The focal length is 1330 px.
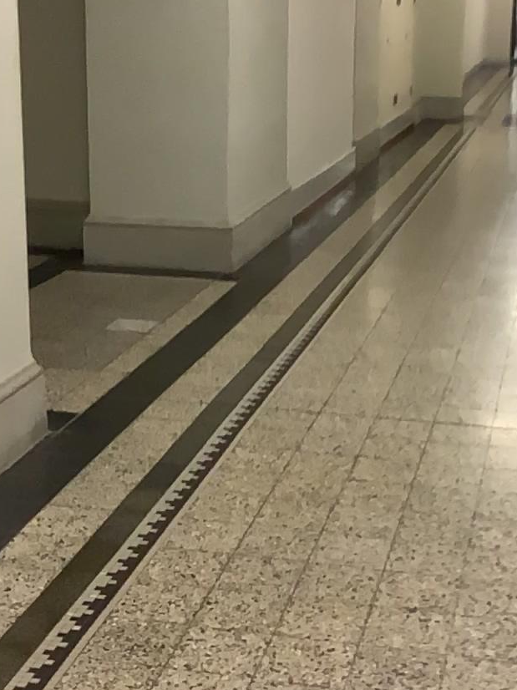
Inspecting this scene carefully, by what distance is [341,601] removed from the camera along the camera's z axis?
3287 millimetres

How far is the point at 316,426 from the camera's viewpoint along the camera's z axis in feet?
14.8

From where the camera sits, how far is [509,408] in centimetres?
469

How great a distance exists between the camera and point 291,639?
3.10m

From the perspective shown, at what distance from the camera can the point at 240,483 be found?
4.04 meters

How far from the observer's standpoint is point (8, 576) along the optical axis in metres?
3.41
